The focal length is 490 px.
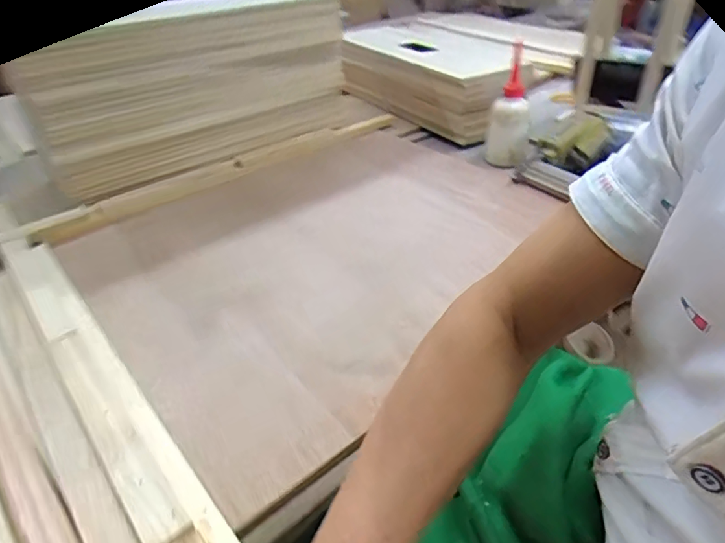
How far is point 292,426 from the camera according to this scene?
368 mm

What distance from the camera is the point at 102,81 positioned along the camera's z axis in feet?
1.98

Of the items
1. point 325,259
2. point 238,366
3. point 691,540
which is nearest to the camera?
point 691,540

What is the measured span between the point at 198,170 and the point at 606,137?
0.59m

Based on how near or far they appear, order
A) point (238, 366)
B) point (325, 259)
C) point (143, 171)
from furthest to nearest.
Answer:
point (143, 171)
point (325, 259)
point (238, 366)

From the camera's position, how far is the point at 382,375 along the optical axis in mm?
409

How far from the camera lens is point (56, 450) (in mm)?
342

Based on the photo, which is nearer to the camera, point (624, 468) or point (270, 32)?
point (624, 468)

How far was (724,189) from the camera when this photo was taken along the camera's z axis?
7.31 inches

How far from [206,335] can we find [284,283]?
0.11 metres

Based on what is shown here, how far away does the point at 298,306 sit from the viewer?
493 millimetres

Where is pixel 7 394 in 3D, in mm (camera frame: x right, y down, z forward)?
(-281, 98, 386)

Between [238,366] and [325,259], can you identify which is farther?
[325,259]

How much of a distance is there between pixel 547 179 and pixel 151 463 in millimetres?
597

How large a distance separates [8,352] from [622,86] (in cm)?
101.5

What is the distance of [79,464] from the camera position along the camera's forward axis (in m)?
0.33

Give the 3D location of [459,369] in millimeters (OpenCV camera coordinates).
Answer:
(57, 57, 284)

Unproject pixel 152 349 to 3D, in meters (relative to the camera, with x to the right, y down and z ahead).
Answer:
(-0.188, 0.070, 0.436)

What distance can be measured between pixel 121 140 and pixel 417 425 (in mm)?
579

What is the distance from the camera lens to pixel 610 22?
2.703 ft

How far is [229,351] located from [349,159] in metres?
0.51

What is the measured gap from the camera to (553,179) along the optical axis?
0.68 meters

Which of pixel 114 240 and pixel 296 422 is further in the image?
pixel 114 240
